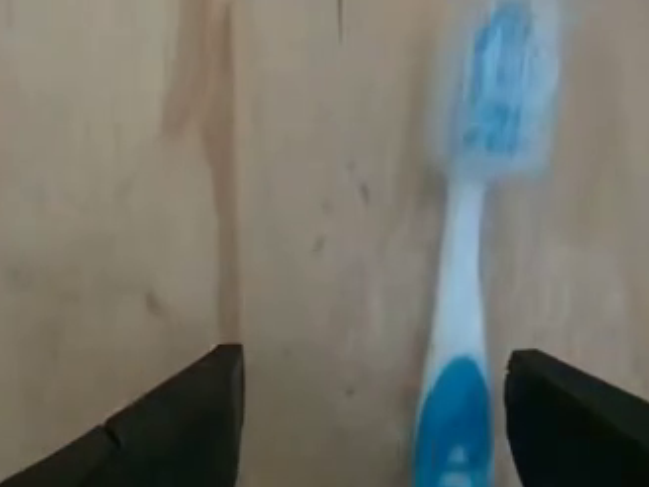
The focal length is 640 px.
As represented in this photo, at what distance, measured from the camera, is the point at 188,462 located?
73mm

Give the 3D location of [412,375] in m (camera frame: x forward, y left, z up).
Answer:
(0.119, -0.016, -0.024)

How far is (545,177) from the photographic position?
0.131 metres

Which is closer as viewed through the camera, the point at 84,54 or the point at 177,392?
the point at 177,392

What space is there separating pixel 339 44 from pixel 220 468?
3.35 inches

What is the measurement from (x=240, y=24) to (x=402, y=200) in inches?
1.89

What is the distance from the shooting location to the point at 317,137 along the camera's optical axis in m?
0.126

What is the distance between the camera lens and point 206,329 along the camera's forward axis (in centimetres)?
11.5

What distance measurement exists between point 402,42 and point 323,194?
37mm

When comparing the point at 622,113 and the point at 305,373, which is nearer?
the point at 305,373

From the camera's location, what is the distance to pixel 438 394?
0.114 metres

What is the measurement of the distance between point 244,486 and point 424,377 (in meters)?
0.038

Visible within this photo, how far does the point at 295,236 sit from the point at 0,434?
0.204 feet

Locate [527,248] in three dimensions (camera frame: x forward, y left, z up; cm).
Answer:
(12.7, -4.0, -0.1)

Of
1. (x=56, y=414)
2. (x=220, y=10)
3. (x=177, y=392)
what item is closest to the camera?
(x=177, y=392)

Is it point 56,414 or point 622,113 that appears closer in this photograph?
point 56,414

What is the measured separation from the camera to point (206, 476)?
3.18 inches

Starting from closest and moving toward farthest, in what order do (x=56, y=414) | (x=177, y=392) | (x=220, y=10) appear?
1. (x=177, y=392)
2. (x=56, y=414)
3. (x=220, y=10)

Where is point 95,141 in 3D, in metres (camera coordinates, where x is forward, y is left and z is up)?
(0.120, 0.043, 0.019)

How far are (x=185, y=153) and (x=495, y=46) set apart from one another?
6.6cm

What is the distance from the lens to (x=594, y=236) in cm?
13.0

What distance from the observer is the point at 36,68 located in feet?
0.399

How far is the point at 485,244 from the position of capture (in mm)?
126
